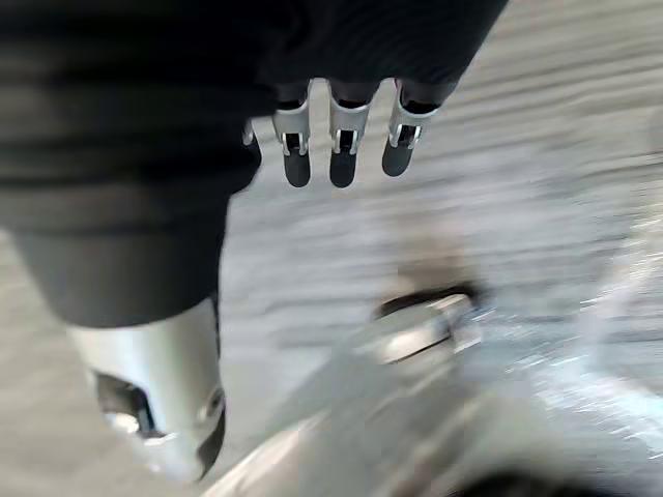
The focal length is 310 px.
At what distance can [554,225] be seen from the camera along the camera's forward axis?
50.3cm

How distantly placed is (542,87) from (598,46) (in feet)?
0.380

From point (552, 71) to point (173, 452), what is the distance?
0.730 meters

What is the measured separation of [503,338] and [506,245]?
0.151m

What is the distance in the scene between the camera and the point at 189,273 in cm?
6.5

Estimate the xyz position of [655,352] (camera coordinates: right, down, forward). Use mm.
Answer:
(487, 135, 448)

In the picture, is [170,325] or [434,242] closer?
[170,325]

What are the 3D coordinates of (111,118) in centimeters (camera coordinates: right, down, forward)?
(-3.1, -2.1, 4.6)

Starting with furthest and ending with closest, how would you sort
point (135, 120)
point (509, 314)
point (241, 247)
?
1. point (241, 247)
2. point (509, 314)
3. point (135, 120)

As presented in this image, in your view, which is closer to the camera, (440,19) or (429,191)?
(440,19)

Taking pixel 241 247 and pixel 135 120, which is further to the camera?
pixel 241 247

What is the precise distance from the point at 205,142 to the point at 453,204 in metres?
0.553

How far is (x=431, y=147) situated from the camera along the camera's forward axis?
55.6 cm

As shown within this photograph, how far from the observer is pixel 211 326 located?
76 millimetres

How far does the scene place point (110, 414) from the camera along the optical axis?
70 millimetres

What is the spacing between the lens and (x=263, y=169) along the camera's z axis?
64.0 centimetres

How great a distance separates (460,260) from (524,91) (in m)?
0.314

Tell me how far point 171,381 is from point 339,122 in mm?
131

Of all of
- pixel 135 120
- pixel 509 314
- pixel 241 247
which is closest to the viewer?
pixel 135 120

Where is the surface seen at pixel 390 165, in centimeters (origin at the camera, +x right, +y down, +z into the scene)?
(3.7, -5.3, 17.5)

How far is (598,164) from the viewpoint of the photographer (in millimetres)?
500

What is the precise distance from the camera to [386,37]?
0.064 metres

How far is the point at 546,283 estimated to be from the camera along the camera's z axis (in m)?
0.493
